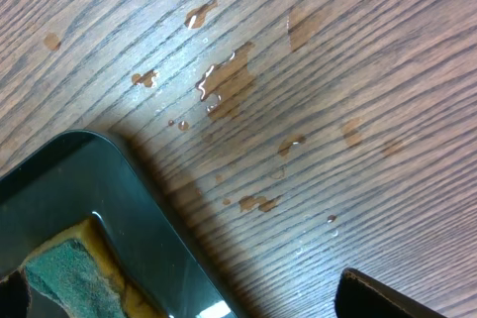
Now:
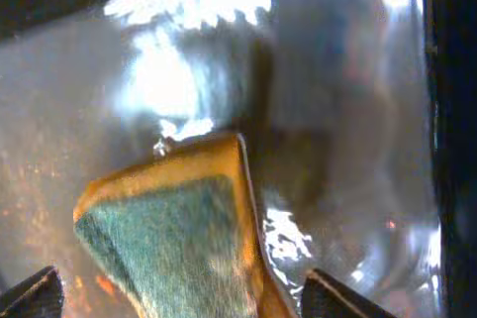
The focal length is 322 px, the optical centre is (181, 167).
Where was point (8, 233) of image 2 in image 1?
hidden
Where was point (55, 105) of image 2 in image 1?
[10, 238]
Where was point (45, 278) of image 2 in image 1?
on the gripper
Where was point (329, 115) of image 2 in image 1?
[126, 208]
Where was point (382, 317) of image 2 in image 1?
on the gripper
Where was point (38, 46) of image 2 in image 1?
out of view
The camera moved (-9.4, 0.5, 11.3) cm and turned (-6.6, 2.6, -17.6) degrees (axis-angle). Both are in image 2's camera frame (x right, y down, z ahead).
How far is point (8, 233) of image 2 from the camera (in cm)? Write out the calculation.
Same point in image 1: hidden, so can't triangulate
Depth by eye ≈ 13.1 cm
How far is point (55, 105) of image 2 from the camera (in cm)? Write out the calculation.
Same point in image 1: (10, 238)
Lens distortion: small
With the camera's turn undone = (10, 238) rotated by (6.6, -2.6, 17.6) degrees = (-15, 144)
Shift in x = -15 − 55 = -70 px
Pixels from centre = -15 − 181 = -196 px
Depth = (focal length × move right − pixels from centre × move ahead) / shift = (322 × (-9.4) − (-196) × 11.3) / (-70) = (-3026.8 − (-2214.8)) / (-70) = -812 / (-70) = 11.6 cm
